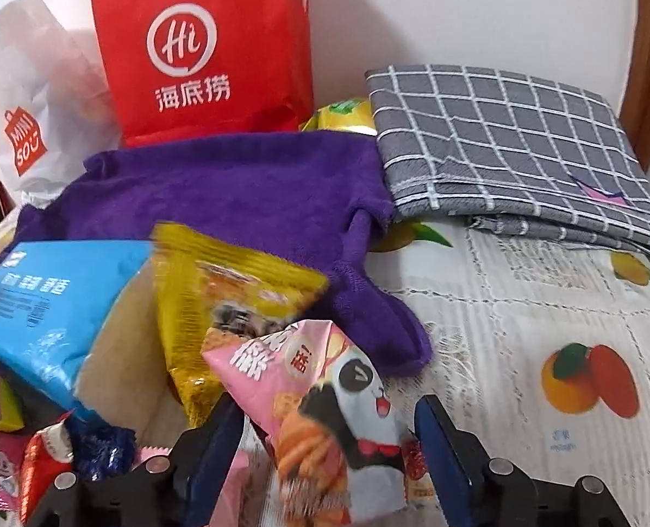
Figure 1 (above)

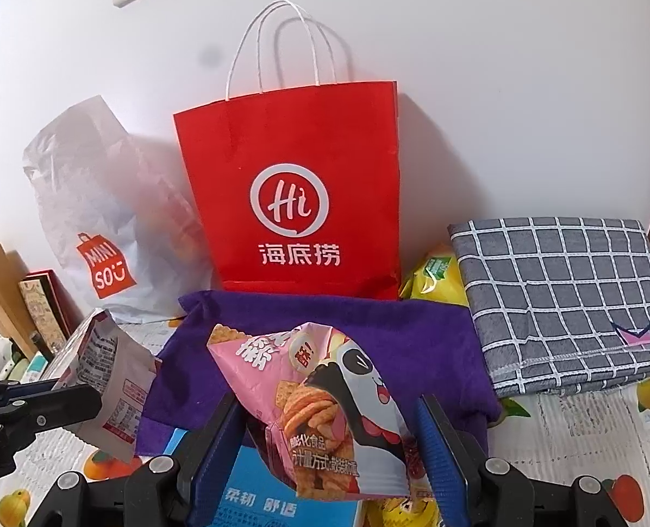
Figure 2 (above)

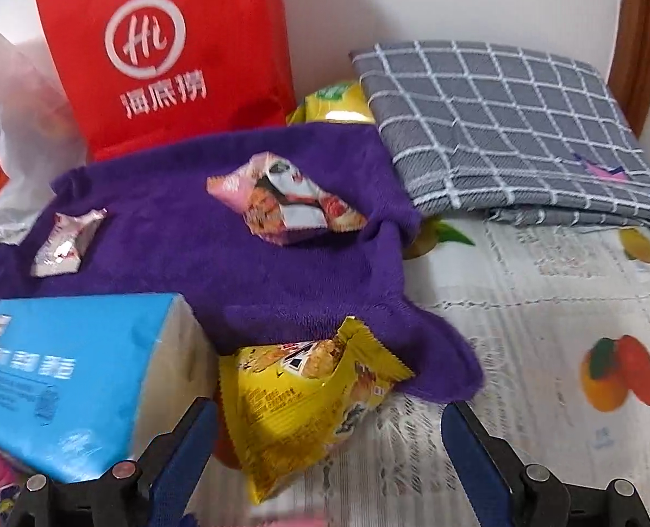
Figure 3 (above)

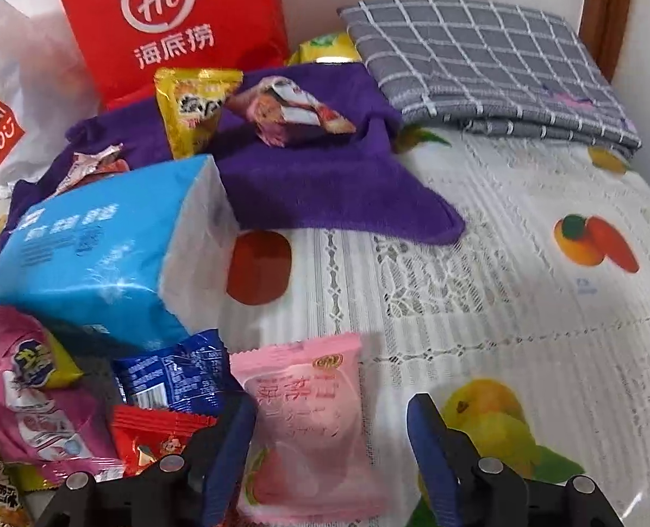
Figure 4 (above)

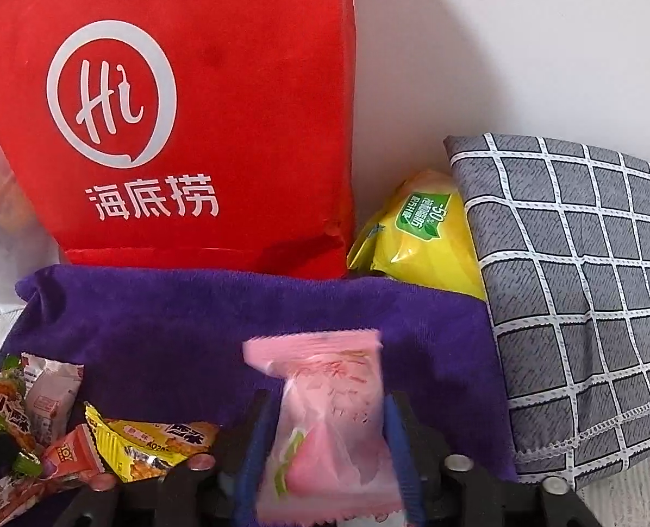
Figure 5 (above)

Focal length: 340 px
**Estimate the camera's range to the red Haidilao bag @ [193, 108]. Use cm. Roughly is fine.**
13 cm

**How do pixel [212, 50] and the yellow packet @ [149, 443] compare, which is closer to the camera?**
The yellow packet @ [149, 443]

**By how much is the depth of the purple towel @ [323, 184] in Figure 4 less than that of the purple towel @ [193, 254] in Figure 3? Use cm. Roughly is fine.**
5 cm

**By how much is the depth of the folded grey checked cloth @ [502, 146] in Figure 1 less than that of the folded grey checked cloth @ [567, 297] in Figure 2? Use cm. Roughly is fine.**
5 cm

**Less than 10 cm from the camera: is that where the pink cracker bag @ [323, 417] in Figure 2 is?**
Yes

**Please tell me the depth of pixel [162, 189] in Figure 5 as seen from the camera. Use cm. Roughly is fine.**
16 cm

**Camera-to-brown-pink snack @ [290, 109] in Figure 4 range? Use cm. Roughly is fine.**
21 cm

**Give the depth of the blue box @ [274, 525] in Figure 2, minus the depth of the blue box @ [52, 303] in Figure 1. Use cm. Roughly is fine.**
4 cm

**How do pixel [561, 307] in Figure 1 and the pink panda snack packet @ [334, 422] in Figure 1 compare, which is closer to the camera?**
The pink panda snack packet @ [334, 422] in Figure 1

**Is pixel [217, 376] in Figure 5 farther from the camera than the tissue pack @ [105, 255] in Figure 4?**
Yes

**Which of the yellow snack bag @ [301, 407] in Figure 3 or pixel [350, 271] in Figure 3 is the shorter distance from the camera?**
The yellow snack bag @ [301, 407] in Figure 3

